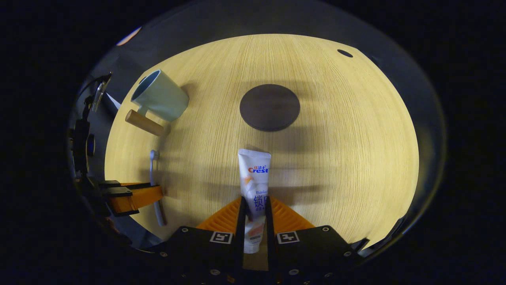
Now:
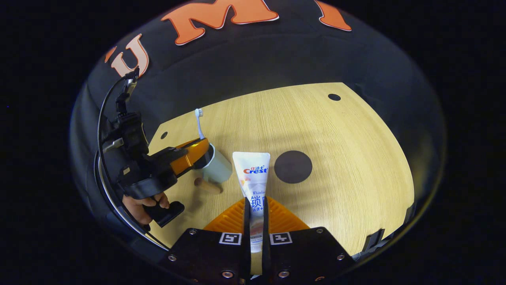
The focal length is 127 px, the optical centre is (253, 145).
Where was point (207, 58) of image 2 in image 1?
out of view
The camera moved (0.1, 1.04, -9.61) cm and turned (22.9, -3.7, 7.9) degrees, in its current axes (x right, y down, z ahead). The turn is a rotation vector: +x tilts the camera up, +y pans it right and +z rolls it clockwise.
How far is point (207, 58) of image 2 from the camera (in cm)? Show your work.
In image 1: out of view, so can't triangulate
Depth ≈ 35.5 cm
